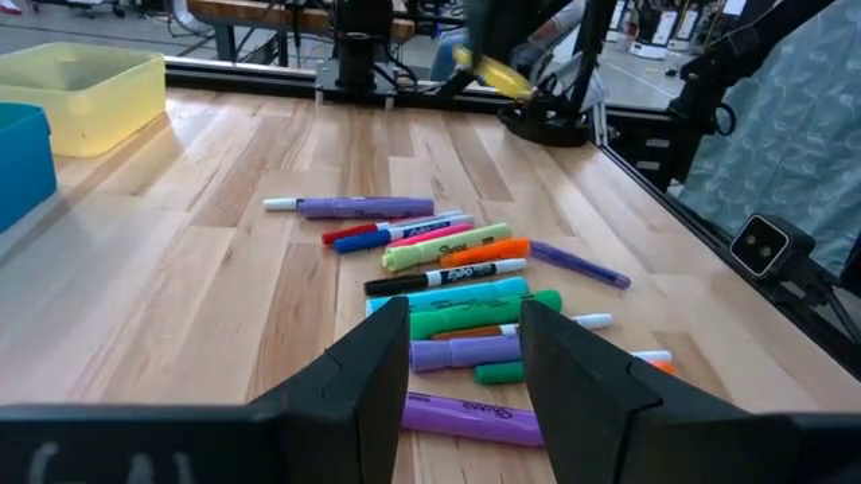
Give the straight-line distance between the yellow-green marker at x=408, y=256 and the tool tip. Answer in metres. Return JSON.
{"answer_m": 0.241}
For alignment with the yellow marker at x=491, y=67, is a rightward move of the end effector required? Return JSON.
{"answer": true}
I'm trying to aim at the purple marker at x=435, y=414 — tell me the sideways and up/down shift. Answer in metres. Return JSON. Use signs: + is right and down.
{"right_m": -0.009, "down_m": 0.106}
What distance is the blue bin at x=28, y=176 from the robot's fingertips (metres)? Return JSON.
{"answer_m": 0.418}
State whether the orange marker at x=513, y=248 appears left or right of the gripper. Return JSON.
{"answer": "right"}
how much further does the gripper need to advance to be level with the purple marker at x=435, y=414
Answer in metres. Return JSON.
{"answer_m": 0.088}
